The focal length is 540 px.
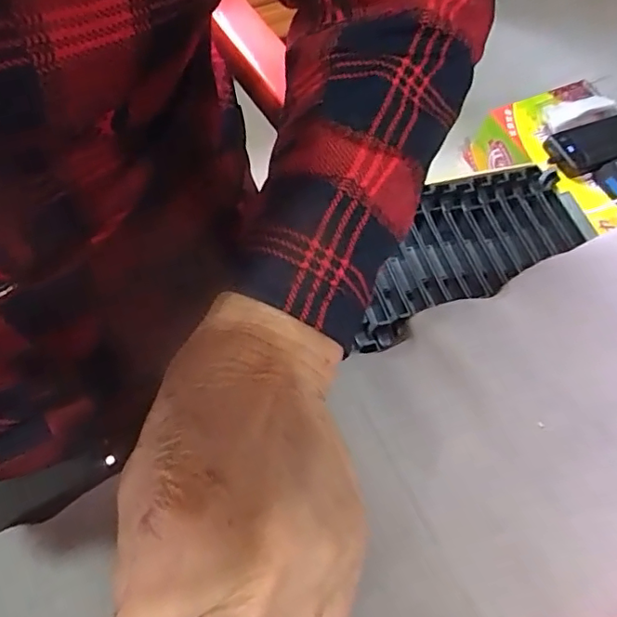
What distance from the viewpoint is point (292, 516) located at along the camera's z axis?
156 millimetres

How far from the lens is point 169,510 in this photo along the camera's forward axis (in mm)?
145

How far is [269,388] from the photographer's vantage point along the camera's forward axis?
17.9cm

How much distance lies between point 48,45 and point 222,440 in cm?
12.7

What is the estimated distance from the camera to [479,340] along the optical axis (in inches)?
10.45

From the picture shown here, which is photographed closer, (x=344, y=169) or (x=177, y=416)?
(x=177, y=416)

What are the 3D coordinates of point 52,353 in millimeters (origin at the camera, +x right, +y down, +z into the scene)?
(-117, 20, 232)

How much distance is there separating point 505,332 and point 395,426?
72mm

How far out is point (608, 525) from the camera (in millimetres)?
242

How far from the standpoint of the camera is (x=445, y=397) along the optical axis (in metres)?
0.251

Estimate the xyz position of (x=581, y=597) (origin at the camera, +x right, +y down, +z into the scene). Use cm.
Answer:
(9.8, 10.5, 22.8)

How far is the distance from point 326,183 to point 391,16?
0.087m

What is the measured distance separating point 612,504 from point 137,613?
0.194 meters

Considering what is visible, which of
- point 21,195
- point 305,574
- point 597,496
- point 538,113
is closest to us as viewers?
point 305,574

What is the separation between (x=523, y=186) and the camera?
748mm

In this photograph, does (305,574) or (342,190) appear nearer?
(305,574)

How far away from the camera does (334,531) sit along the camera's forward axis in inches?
6.41

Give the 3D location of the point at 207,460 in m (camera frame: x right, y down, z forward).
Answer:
(-0.030, 0.042, 0.154)

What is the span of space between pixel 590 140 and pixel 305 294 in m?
0.874

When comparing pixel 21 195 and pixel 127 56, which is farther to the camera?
pixel 21 195

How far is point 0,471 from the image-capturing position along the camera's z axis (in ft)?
0.885

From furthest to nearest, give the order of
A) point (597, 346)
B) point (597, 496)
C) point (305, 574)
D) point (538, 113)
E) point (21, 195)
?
point (538, 113) → point (597, 346) → point (597, 496) → point (21, 195) → point (305, 574)
